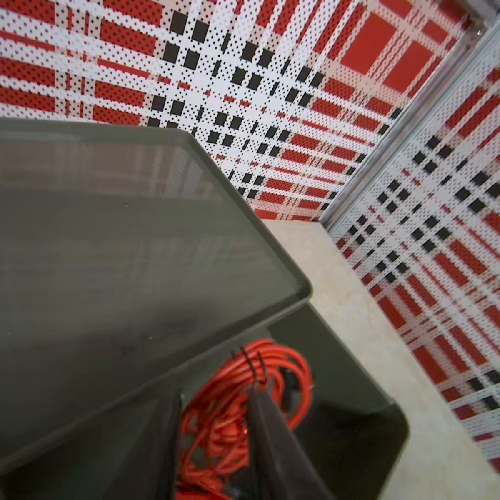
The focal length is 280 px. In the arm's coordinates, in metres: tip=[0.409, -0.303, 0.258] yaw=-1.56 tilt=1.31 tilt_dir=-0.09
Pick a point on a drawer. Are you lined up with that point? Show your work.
Drawer: pixel (86, 242)
Spot straight below the gripper: (182, 437)
Offset right in the image ~ -0.066 m
Offset up in the image ~ 0.088 m
Image right, in the arm's axes = (cos(yaw), sin(yaw)) = (cos(-1.56), sin(-1.56)) = (0.011, -1.000)
Image up, in the arm's axes = (-sin(yaw), cos(yaw)) = (1.000, 0.011)
Move = offset right * image right + offset up * image up = -0.066 * (0.011, -1.000) + 0.088 * (1.000, 0.011) = (0.087, 0.067) m
New position = tip + move = (0.409, -0.303) + (0.087, 0.067) = (0.496, -0.236) m
Distance to move = sqrt(0.087**2 + 0.067**2) = 0.110 m
Lined up (within 0.02 m)? 0.110 >= 0.02, so no
